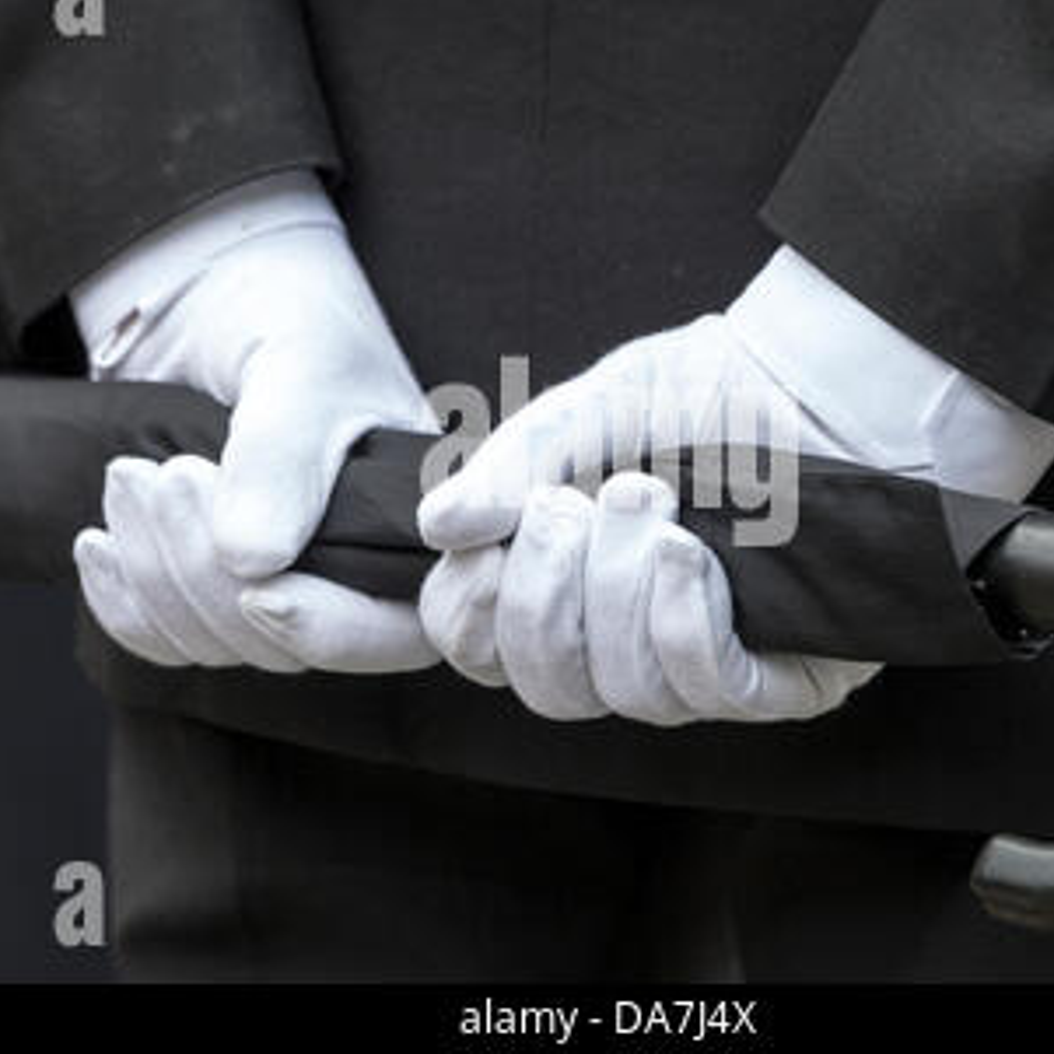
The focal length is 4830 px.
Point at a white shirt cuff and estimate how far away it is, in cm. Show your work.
Position in the image: (887, 386)
Edges: (744, 292), (1034, 481)
Apparent size = √((1034 - 744)² + (481 - 292)²) = 346 px
True size ≈ 9.3 cm
Distance = focal length × true size / apparent size = 4830 × 9.3 / 346 = 129.8 cm
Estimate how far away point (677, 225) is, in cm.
135.5
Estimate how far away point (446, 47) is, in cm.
138.6
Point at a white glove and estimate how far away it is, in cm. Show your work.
Position in the image: (632, 551)
Edges: (442, 649), (940, 362)
Apparent size = √((940 - 442)² + (649 - 362)²) = 575 px
True size ≈ 15.3 cm
Distance = focal length × true size / apparent size = 4830 × 15.3 / 575 = 128.5 cm
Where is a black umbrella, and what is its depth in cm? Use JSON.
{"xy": [1020, 562], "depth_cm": 122.7}
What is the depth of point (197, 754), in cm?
147.7
